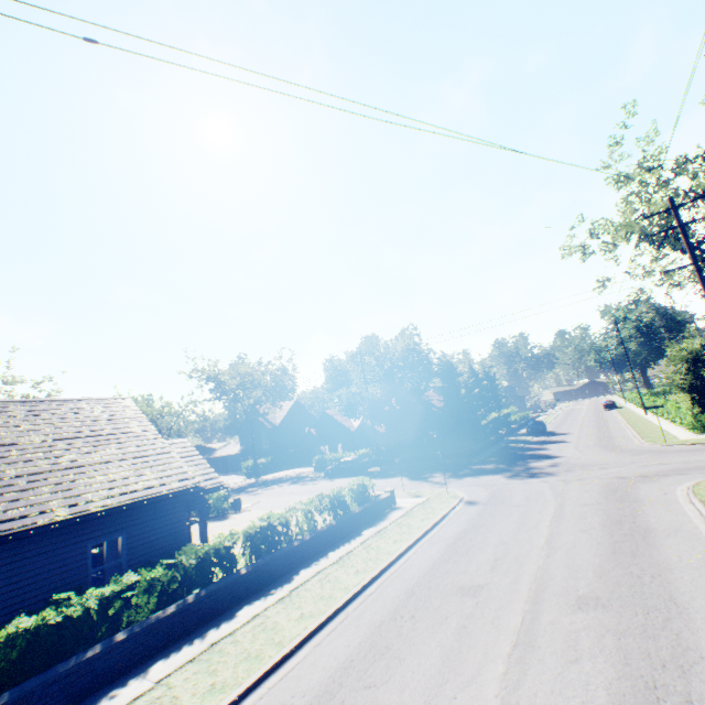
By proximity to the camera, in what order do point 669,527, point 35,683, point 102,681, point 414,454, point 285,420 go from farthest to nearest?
point 285,420, point 414,454, point 669,527, point 102,681, point 35,683

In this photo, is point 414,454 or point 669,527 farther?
point 414,454

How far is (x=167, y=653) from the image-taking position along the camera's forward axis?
848 cm

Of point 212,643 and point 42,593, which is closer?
point 212,643

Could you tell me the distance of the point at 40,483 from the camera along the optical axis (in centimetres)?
1080

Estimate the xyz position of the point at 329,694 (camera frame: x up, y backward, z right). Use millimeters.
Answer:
(-6224, -6414, -411)

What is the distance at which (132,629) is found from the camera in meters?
8.45

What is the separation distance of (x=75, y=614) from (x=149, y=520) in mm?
4181

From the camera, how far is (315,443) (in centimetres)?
5400

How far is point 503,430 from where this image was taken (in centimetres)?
4659

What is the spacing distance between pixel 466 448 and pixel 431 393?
57.1 feet

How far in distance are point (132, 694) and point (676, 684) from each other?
32.2ft

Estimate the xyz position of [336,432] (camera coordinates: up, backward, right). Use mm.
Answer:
(-12093, -53375, -2419)

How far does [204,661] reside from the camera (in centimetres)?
790

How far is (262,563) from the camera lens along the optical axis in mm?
11688

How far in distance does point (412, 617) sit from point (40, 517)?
1035cm

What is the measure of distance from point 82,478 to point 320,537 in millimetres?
8632

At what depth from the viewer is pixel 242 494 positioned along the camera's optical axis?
1366 inches

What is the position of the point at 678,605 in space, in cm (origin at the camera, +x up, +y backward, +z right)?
(-517, -721, 666)

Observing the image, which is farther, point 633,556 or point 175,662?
point 633,556

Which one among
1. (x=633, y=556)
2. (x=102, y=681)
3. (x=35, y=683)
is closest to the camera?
(x=35, y=683)

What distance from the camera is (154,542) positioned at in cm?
1200

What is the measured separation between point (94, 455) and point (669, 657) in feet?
53.3
